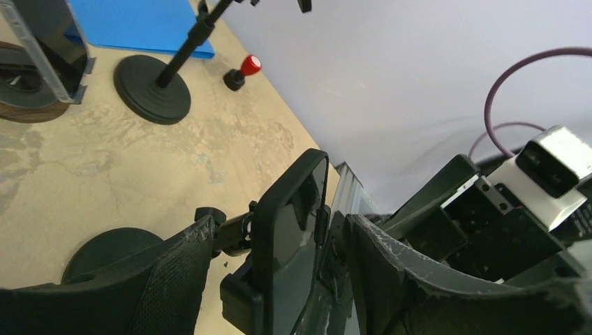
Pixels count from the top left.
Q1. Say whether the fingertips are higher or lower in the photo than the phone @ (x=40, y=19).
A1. Lower.

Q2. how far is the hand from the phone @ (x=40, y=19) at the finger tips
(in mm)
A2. 263 mm.

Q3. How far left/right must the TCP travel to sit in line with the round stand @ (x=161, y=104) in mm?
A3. Left: 191 mm.

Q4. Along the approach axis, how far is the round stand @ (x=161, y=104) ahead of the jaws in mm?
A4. 277 mm.

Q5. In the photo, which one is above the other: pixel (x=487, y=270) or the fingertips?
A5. The fingertips.

